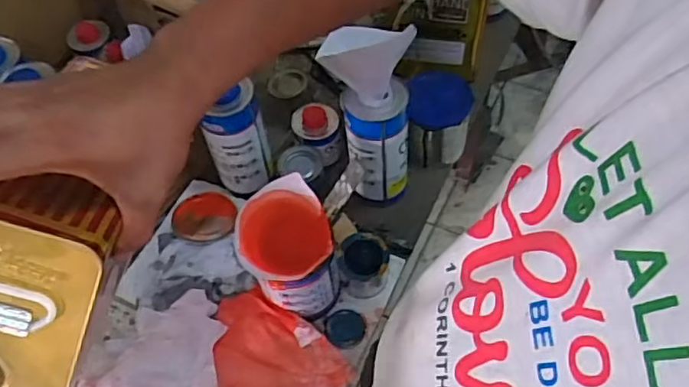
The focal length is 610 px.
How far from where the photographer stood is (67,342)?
361 millimetres

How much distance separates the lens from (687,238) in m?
0.240

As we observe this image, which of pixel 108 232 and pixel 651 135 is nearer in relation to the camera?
pixel 651 135

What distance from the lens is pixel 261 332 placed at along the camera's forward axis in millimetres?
780

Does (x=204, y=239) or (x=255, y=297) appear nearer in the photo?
(x=255, y=297)

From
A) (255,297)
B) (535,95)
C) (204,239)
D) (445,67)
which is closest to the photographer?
(255,297)

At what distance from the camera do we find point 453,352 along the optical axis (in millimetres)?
379

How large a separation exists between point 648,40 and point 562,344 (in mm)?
148

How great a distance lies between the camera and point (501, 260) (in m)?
0.356

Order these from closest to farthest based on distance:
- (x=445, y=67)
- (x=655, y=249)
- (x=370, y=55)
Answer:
1. (x=655, y=249)
2. (x=370, y=55)
3. (x=445, y=67)

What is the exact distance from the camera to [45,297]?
345 mm

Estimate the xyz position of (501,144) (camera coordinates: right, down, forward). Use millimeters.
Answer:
(470, -148, 1821)

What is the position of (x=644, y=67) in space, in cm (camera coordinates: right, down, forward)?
(13.7, -5.8, 27.7)

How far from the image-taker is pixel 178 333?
29.86 inches

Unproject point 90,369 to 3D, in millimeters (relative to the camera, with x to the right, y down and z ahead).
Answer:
(-319, 221, 763)

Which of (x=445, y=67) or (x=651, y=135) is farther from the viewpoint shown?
(x=445, y=67)

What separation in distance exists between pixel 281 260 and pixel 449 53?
46.9 cm

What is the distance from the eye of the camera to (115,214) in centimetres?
37.0

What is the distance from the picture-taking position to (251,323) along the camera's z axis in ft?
2.588

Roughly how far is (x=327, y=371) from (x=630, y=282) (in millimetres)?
554

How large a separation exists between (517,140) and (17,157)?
167.3 cm

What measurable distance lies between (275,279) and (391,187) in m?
0.264

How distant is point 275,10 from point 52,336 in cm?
23.8
